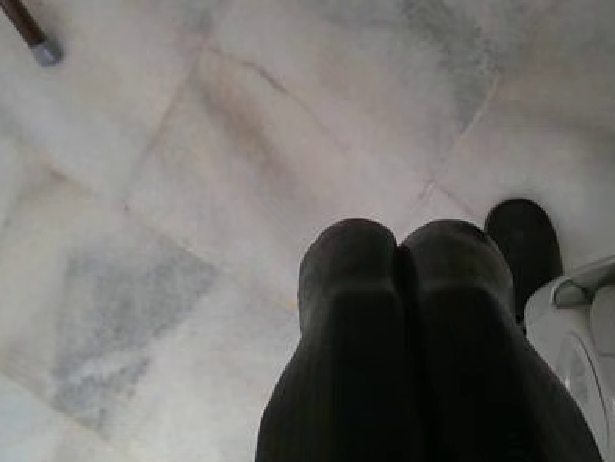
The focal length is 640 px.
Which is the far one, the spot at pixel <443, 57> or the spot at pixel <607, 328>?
The spot at pixel <443, 57>
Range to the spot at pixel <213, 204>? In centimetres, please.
68.4 centimeters
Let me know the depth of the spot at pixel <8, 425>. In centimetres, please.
77.6 centimeters
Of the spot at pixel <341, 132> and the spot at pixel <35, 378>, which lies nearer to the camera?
The spot at pixel <341, 132>
